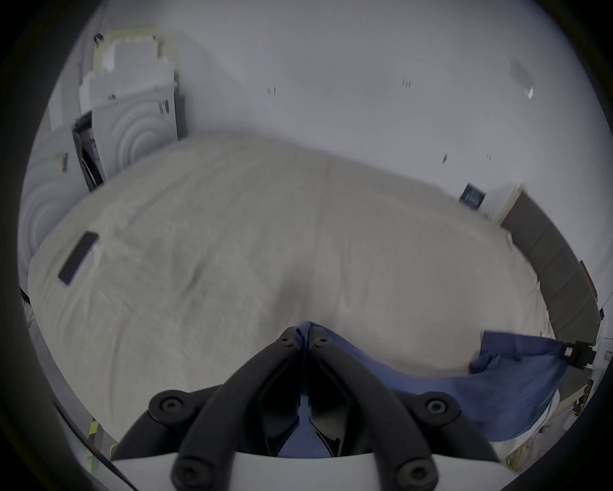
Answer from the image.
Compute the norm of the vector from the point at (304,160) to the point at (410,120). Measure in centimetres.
60 cm
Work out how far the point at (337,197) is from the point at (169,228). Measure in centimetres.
46 cm
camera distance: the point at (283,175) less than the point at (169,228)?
no
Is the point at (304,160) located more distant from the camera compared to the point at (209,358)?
yes
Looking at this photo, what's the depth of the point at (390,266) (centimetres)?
39 cm
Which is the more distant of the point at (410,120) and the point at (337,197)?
the point at (410,120)
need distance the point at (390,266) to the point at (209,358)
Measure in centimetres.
39 cm
